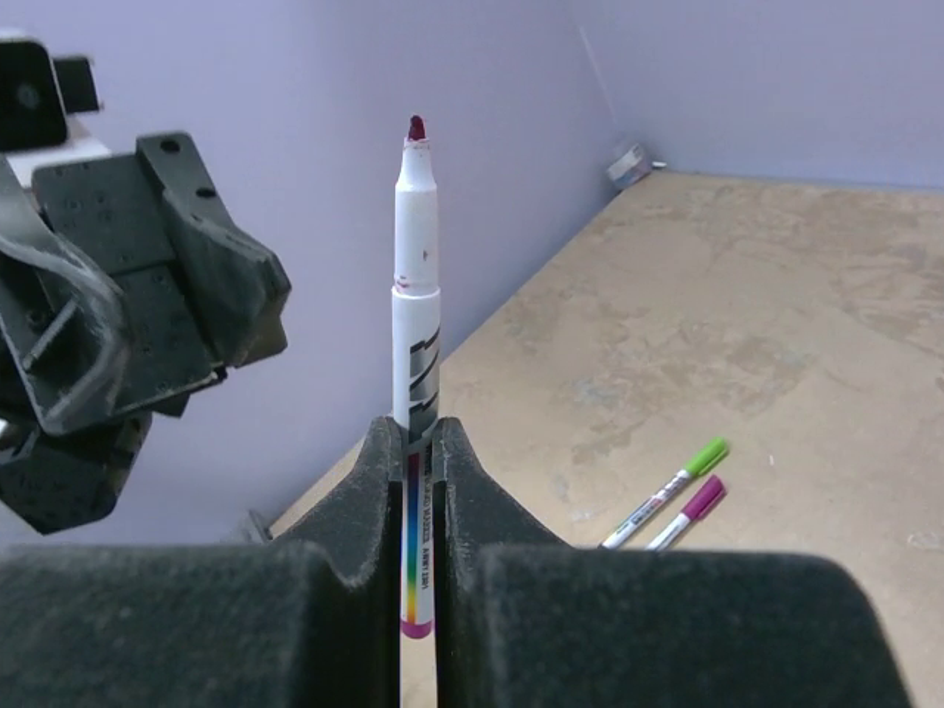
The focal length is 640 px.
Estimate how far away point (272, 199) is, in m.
0.715
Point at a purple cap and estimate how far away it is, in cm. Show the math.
Location: (711, 493)
Edges: (689, 517), (720, 482)
Size in pixels = sqrt((720 - 689)^2 + (517 - 482)^2) = 47 px
True size: about 3.8 cm
Depth = focal length * true size / size in pixels = 640 * 3.8 / 47 = 51.7 cm
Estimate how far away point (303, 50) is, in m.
0.684
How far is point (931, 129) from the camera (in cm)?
57.7
